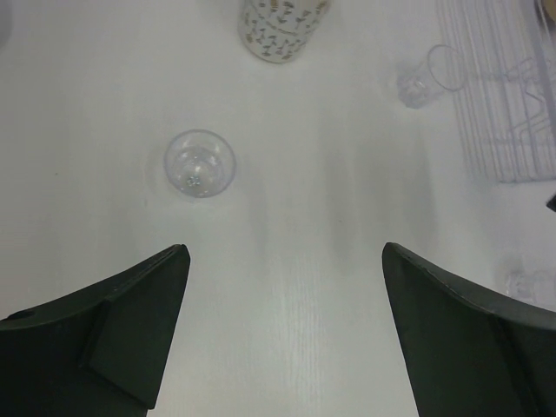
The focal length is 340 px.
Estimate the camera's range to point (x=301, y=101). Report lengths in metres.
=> 0.429
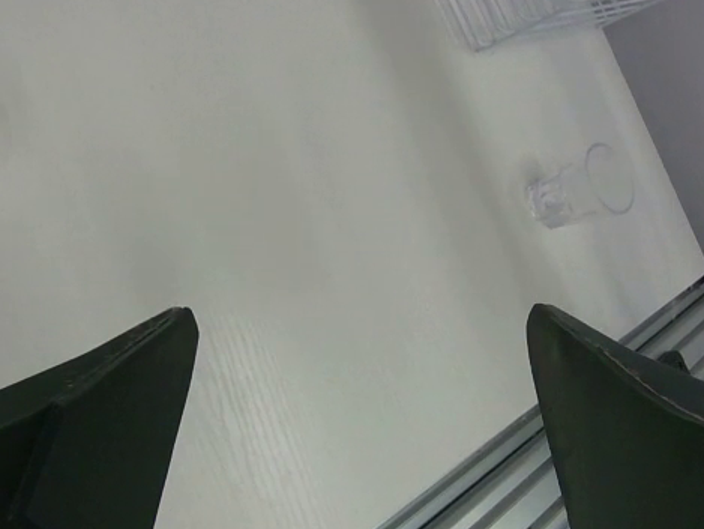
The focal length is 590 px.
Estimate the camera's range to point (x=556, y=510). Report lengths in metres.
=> 0.462
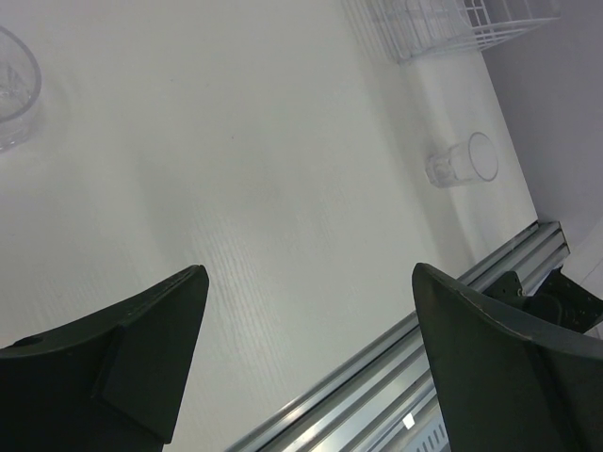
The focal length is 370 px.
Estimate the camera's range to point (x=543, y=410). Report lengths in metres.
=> 0.065
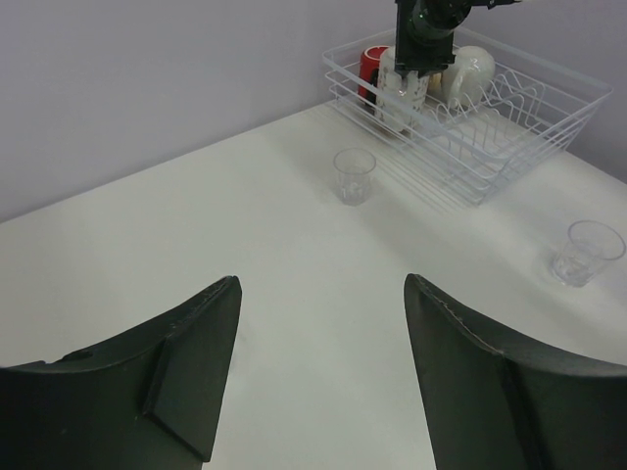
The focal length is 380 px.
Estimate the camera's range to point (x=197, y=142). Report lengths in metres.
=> 0.707
